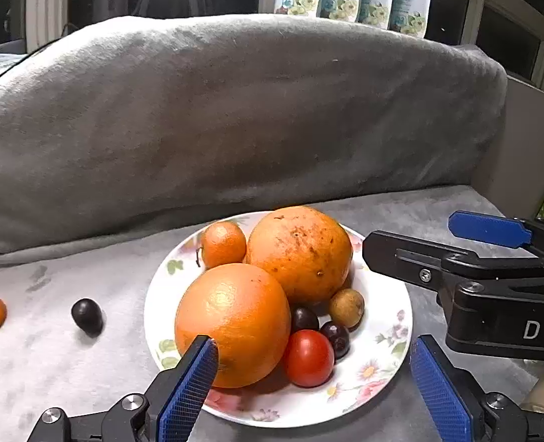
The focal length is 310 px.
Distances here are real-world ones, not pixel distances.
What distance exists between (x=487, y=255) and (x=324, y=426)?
0.25m

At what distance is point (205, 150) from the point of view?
264mm

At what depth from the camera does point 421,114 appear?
30.8 centimetres

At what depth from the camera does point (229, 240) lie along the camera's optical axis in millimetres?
216

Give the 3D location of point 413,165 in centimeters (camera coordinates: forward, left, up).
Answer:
(34.4, -16.9, 7.1)

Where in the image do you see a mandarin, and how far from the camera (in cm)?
[223, 243], 21.5 cm

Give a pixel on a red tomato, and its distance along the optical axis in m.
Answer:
[308,357], 0.157 m

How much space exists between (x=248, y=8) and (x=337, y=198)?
0.87 m

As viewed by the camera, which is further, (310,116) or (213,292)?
(310,116)

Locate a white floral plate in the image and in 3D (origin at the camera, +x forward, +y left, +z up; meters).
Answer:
[387, 349], at (0.168, -0.070, -0.079)

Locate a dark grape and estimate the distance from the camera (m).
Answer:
(88, 315), 0.194 m

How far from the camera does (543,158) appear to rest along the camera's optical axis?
1.418ft

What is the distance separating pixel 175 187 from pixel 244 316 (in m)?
0.17

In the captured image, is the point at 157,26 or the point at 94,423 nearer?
the point at 94,423

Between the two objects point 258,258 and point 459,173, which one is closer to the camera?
point 258,258

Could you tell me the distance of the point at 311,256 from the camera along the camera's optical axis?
0.19 metres

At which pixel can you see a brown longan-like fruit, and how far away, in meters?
(347,308), 0.195 meters

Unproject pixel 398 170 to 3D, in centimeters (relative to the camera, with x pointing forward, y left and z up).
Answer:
(34.2, -14.7, 6.3)

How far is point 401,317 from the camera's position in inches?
7.24

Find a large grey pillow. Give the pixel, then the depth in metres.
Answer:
(219, 125), 0.255 metres

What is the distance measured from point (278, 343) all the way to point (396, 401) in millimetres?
90

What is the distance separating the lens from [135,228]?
11.63 inches

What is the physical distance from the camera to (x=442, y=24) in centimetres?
98.9
